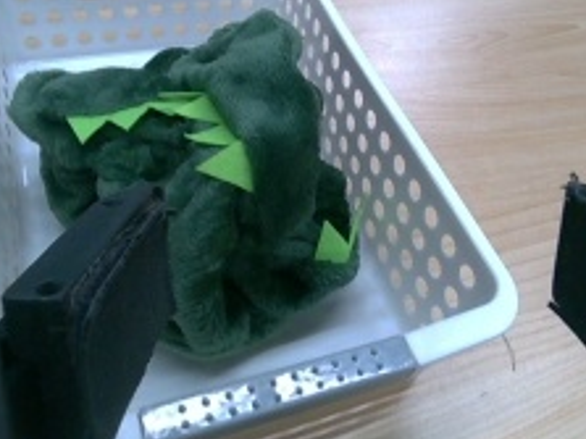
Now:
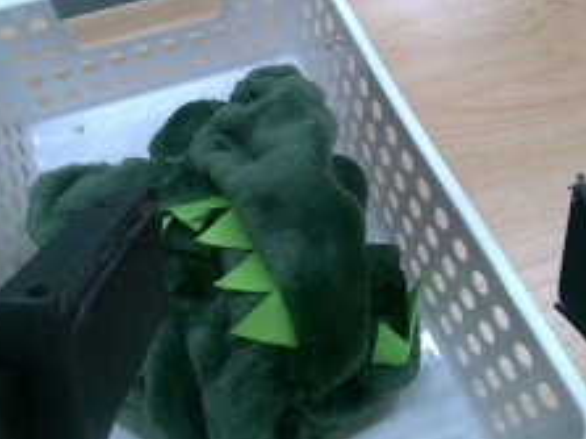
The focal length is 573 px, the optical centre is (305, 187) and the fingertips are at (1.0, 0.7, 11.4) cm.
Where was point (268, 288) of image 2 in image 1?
[232, 142]
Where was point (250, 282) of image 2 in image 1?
[216, 139]
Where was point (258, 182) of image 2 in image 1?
[232, 63]
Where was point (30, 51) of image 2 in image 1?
out of view
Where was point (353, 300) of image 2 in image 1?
[304, 162]
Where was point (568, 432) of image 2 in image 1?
[481, 293]
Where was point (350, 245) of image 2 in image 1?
[306, 118]
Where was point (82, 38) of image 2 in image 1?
out of view
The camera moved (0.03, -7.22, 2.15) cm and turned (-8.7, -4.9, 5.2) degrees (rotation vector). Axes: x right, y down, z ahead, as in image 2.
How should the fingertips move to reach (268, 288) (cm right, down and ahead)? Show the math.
In image 1: (232, 142)
Lens distortion: small
Corrected for the turn = (232, 142) rotated by (8.7, 4.9, -5.2) degrees = (272, 58)
Parallax in y = 58 - 288 = -230 px
Pixels from centre = 58 - 187 = -129 px
Depth = (focal length * move down - pixels from centre * move ahead) / parallax = (573 * (-7.22) - (-129) * 2.15) / (-230) = (-4137.06 - (-277.35)) / (-230) = -3859.71 / (-230) = 16.8 cm
Right of the camera = (x - centre x) * depth / focal length = (268 - 305) * 16.8 / 573 = -1.1 cm
Down from the camera = (y - centre y) * depth / focal length = (288 - 187) * 16.8 / 573 = 3.0 cm
Offset = (right, down, depth) - fingertips = (-1.1, 3.0, 16.8) - (1.0, 0.7, 11.4) = (-2.1, 2.3, 5.4) cm
If I closed now, would that point be between the fingertips? no
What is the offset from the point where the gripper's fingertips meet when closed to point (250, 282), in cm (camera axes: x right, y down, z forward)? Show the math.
In image 1: (216, 139)
Lens distortion: small
Corrected for the turn = (216, 139) rotated by (8.7, 4.9, -5.2) degrees = (256, 57)
Parallax in y = 57 - 282 = -225 px
Pixels from centre = 57 - 187 = -130 px
Depth = (focal length * move down - pixels from centre * move ahead) / parallax = (573 * (-7.22) - (-130) * 2.15) / (-225) = (-4137.06 - (-279.5)) / (-225) = -3857.56 / (-225) = 17.1 cm
Right of the camera = (x - centre x) * depth / focal length = (250 - 305) * 17.1 / 573 = -1.6 cm
Down from the camera = (y - centre y) * depth / focal length = (282 - 187) * 17.1 / 573 = 2.8 cm
Offset = (right, down, depth) - fingertips = (-1.6, 2.8, 17.1) - (1.0, 0.7, 11.4) = (-2.6, 2.1, 5.7) cm
If I closed now, would that point be between the fingertips? no
